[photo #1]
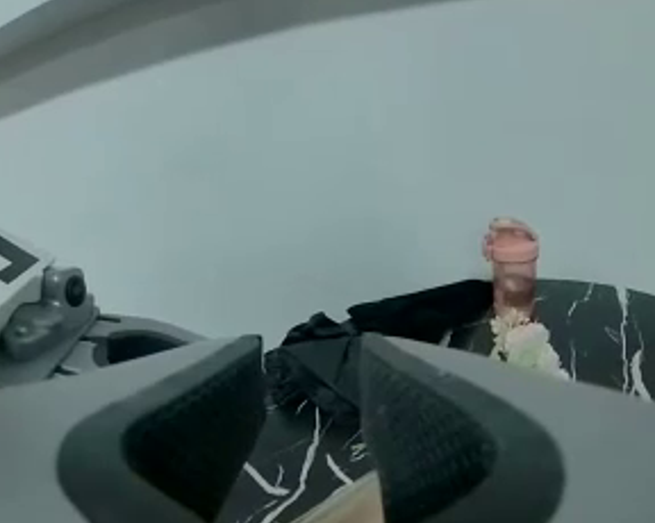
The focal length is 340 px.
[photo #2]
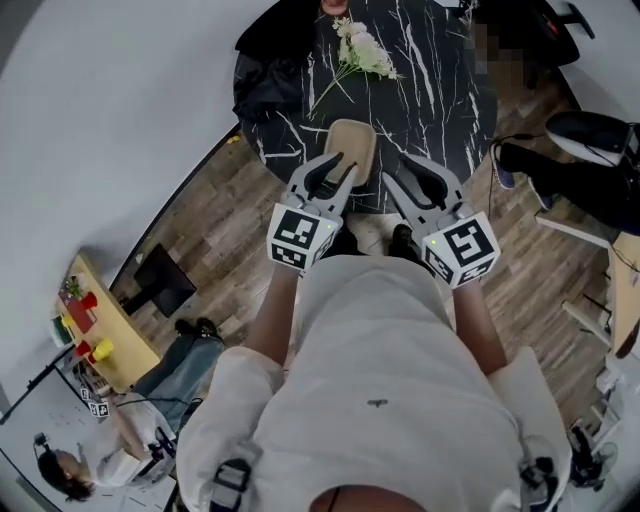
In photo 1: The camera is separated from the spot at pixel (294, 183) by 0.69 m.
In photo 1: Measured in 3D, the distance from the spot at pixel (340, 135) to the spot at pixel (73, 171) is 0.67 m.
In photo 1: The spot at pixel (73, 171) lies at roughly 0.72 m from the camera.
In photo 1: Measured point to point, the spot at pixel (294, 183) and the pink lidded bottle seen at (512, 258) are 0.43 m apart.
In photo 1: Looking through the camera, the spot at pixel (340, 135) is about 0.64 m away.
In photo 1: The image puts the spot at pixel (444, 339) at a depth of 0.60 m.
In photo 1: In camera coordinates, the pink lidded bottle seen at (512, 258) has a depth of 0.55 m.
